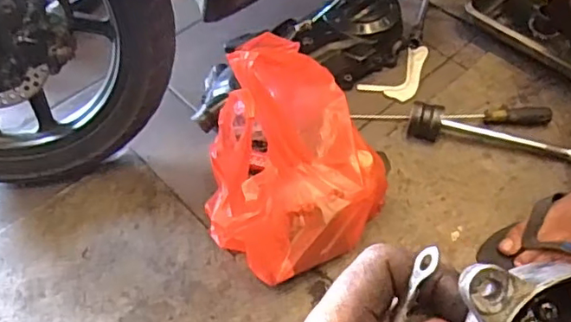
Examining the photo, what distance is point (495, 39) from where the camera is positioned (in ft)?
3.390

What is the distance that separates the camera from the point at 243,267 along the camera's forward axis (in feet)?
2.579

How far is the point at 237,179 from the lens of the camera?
2.076 feet

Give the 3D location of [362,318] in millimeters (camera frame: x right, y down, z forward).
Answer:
(25, 52, 189)

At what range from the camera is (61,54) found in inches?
27.41

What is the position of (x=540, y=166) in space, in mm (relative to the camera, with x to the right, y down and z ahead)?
(382, 8, 853)

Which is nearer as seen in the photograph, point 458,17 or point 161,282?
point 161,282

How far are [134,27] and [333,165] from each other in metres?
0.320

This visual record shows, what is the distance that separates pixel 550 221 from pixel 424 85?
33.2 centimetres

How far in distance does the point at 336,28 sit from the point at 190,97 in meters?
0.278

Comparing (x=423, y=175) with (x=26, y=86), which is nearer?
(x=26, y=86)

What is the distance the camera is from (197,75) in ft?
3.358

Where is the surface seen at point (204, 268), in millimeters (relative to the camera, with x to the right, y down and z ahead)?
(-113, 150, 794)

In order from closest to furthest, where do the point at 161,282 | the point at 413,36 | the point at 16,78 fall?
the point at 16,78
the point at 161,282
the point at 413,36

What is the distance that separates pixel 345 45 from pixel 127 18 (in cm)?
38.6

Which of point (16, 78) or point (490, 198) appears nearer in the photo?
point (16, 78)

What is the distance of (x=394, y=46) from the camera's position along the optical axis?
3.301 ft

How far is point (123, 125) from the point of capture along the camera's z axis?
822 millimetres

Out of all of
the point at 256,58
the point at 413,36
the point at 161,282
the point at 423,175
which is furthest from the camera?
the point at 413,36

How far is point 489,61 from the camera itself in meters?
1.013

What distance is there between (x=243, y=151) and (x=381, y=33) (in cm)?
49.4

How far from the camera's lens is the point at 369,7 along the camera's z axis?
0.986 m

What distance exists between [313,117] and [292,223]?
15.6cm
